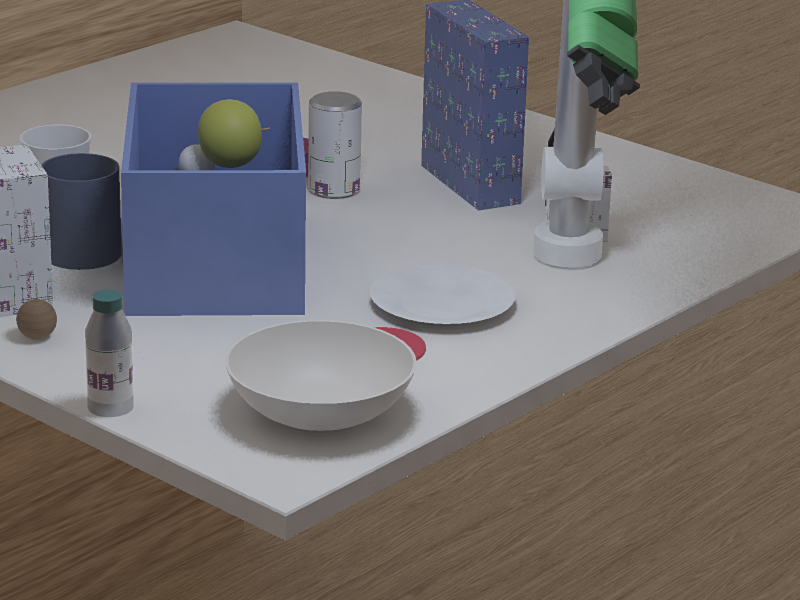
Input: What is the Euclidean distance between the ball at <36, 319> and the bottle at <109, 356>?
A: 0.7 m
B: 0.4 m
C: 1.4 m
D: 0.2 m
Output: D
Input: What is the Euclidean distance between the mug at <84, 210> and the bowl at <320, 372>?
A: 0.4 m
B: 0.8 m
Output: A
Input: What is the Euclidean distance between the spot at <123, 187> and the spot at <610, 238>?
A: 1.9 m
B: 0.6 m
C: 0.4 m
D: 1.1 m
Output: B
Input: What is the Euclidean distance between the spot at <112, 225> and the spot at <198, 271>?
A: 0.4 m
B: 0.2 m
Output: B
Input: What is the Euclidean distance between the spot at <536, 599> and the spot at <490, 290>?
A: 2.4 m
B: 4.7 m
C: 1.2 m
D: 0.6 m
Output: C
